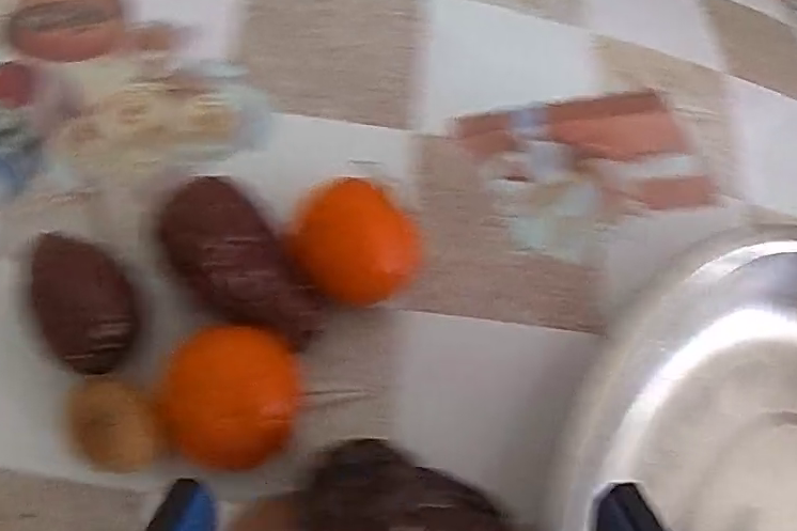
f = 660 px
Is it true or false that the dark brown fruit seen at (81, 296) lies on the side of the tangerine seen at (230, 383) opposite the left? false
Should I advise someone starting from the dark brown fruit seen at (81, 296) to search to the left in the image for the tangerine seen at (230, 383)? no
